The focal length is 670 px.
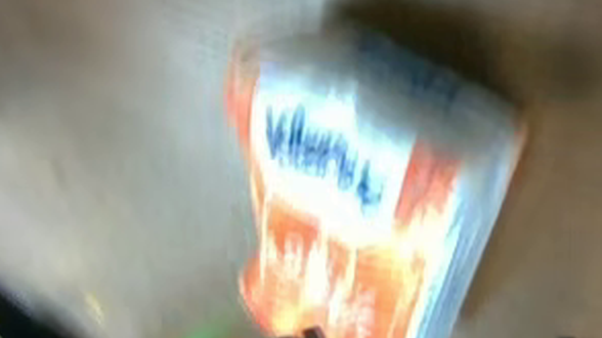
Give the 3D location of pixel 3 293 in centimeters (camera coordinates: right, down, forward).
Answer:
(-18.7, 7.9, 47.0)

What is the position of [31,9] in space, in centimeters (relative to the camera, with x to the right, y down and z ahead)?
(-8.7, -5.3, 23.4)

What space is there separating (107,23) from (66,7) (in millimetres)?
20

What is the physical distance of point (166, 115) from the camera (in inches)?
8.21

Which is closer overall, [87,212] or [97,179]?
[97,179]

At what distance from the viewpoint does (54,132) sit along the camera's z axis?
0.900 feet

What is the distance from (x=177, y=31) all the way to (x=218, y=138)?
0.03 meters

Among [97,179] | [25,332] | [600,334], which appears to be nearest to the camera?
[600,334]

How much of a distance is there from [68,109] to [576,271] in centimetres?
19.2

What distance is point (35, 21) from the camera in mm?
236

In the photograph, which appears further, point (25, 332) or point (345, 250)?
point (25, 332)

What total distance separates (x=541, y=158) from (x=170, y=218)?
0.503 ft

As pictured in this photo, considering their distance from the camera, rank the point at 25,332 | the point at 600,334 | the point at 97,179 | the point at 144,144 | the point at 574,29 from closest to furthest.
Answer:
the point at 574,29, the point at 600,334, the point at 144,144, the point at 97,179, the point at 25,332

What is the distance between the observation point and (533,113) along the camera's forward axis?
0.12m

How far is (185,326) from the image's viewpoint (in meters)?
0.29

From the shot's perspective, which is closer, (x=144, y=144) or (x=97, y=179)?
(x=144, y=144)

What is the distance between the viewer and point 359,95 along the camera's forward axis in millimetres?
106

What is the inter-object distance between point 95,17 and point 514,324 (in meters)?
0.15

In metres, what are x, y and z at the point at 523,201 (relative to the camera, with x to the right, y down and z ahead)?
(0.045, 0.007, 0.129)

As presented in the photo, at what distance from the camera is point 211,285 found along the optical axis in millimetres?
249

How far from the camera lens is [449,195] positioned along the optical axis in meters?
0.10

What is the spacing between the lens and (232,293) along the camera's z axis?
0.24 m
